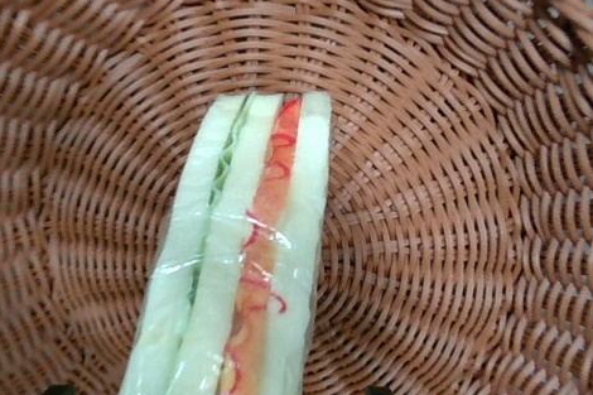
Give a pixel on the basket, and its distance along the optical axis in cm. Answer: 485,179, 20.3 cm
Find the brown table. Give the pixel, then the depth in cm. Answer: no brown table in view
